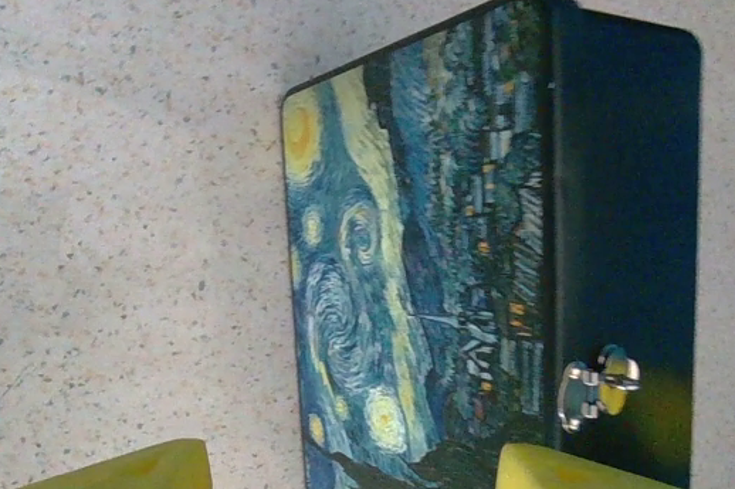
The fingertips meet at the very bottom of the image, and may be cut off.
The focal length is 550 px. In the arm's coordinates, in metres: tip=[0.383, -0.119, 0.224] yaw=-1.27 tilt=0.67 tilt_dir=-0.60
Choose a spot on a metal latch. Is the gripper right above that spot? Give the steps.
Metal latch: pixel (589, 391)
Spot straight below the gripper: (129, 311)
Error right in the picture ≈ 0.104 m
Error up in the picture ≈ -0.009 m
Picture right, in the arm's axes = (cos(yaw), sin(yaw)) = (cos(-1.27), sin(-1.27)) = (0.296, -0.955)
Picture up, in the arm's axes = (-sin(yaw), cos(yaw)) = (0.955, 0.296)
Move = error right × picture right + error up × picture up = 0.104 × (0.296, -0.955) + (-0.009) × (0.955, 0.296) = (0.022, -0.102) m
Target = tip + move = (0.383, -0.119) + (0.022, -0.102) = (0.405, -0.221) m
Length of the move = √(0.022² + (-0.102)²) = 0.104 m
Lined up (within 0.02 m)? 0.104 ≥ 0.02, so no
